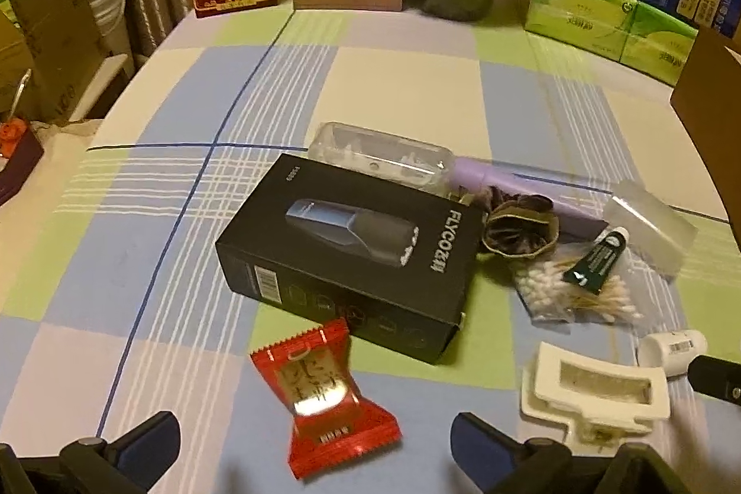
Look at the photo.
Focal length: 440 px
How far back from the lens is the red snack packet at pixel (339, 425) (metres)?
0.193
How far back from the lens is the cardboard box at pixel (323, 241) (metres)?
0.221
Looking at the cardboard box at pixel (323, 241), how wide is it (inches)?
3.4
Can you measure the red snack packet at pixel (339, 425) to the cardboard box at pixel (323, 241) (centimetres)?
9.1
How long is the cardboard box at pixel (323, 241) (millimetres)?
127
